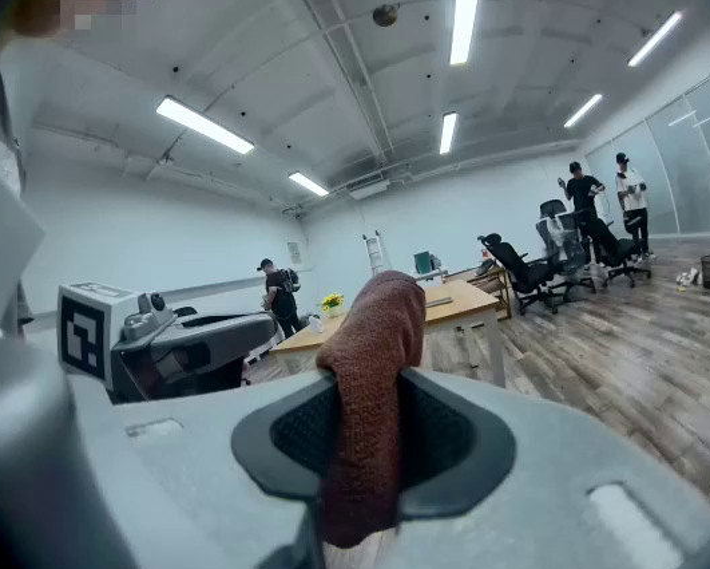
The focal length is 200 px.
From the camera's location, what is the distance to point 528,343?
137.6 centimetres

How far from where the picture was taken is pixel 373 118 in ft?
9.210

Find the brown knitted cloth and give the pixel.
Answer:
[375, 326]

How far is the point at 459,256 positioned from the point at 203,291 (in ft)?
16.427

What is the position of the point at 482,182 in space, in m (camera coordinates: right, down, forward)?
(3.016, -2.425, 3.910)

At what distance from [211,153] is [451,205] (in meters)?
4.842

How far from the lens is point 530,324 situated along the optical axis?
164.3cm

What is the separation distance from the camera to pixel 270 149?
273.6cm

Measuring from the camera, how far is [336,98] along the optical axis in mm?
2177

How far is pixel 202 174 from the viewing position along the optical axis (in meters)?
2.461

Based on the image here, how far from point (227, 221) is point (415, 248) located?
3987 millimetres

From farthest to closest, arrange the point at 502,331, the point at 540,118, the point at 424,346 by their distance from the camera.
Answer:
the point at 540,118, the point at 424,346, the point at 502,331

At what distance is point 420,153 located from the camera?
3.882 metres

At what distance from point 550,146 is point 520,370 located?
562.0 cm

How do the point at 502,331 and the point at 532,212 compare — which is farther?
the point at 532,212

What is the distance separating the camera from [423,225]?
4.480 metres

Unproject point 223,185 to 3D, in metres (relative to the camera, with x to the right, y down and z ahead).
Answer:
(-2.363, -1.689, 3.055)

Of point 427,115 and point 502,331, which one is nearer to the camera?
point 502,331
